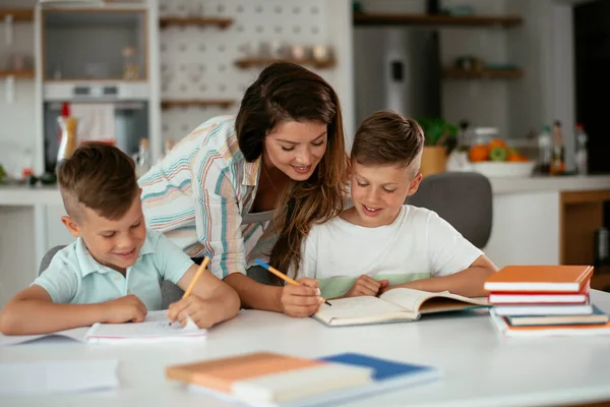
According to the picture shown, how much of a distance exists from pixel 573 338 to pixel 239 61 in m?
4.99

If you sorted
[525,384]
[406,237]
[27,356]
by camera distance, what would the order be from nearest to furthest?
[525,384]
[27,356]
[406,237]

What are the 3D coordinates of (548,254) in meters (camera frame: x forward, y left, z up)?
(3.99, -1.19, -0.25)

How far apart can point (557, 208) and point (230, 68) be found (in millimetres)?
2970

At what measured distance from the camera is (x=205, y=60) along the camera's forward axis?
612cm

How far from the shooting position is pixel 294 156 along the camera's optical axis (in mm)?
1719

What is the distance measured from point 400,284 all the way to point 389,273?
0.43 feet

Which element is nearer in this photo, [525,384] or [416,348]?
[525,384]

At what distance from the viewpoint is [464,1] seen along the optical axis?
707cm

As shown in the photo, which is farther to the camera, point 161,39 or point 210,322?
point 161,39

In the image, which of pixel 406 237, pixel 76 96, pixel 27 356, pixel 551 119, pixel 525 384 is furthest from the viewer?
pixel 551 119

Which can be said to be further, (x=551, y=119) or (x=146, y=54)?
(x=551, y=119)

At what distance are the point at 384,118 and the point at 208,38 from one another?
175 inches

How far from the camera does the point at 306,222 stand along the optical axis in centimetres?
190

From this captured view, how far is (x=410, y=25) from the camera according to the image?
22.3 ft

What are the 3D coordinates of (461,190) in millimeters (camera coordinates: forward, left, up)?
(3070, -586, 48)

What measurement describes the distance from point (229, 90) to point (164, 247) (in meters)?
4.63

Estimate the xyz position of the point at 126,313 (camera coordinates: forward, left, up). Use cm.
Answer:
(136, 30, -18)

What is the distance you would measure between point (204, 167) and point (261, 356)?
81 centimetres

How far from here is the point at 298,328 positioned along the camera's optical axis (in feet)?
4.42

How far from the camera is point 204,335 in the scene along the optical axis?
1.28 m

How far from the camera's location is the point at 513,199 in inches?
157

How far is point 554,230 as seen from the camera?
3.99m
